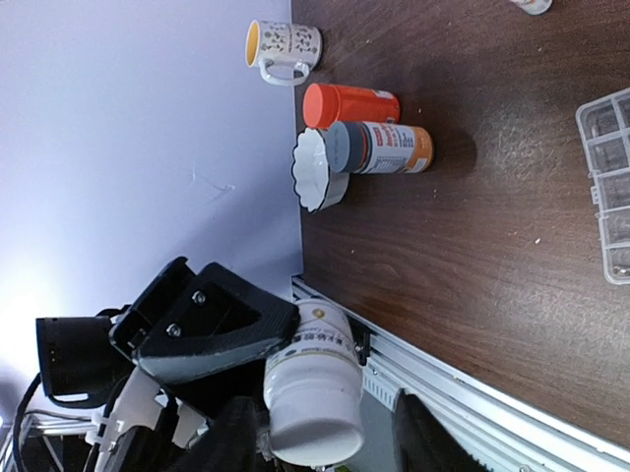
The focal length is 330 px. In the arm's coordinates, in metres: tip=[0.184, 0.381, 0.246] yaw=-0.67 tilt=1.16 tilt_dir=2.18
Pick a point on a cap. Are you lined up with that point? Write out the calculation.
Cap: at (346, 138)
Where the gripper would land if lowered vertically: (325, 412)
Gap right in the image ≈ -0.192 m (measured parallel to the ground, though from here the point appears right of the landing spot)
Gap up in the image ≈ 0.111 m
Image right, in the arm's axes = (cos(yaw), sin(yaw)) = (cos(-0.67), sin(-0.67)) = (0.784, -0.621)
Image up, in the arm's axes = (-sin(yaw), cos(yaw)) = (0.621, 0.784)
Move = gap right × image right + gap up × image up = -0.192 × (0.784, -0.621) + 0.111 × (0.621, 0.784) = (-0.082, 0.206) m
Target = tip + move = (0.184, 0.381) + (-0.082, 0.206) = (0.102, 0.587) m
Distance to move = √((-0.082)² + 0.206²) = 0.222 m
Lined up (within 0.02 m)? 0.222 ≥ 0.02, so no
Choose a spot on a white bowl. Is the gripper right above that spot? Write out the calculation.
White bowl: at (320, 187)
Where the gripper would land if lowered vertically: (325, 412)
Gap right in the image ≈ -0.402 m
Gap up in the image ≈ 0.064 m
Image right, in the arm's axes = (cos(yaw), sin(yaw)) = (cos(-0.67), sin(-0.67)) = (0.784, -0.621)
Image up, in the arm's axes = (-sin(yaw), cos(yaw)) = (0.621, 0.784)
Move = gap right × image right + gap up × image up = -0.402 × (0.784, -0.621) + 0.064 × (0.621, 0.784) = (-0.275, 0.300) m
Target = tip + move = (0.184, 0.381) + (-0.275, 0.300) = (-0.091, 0.681) m
Distance to move = √((-0.275)² + 0.300²) = 0.407 m
Lined up (within 0.02 m)? 0.407 ≥ 0.02, so no
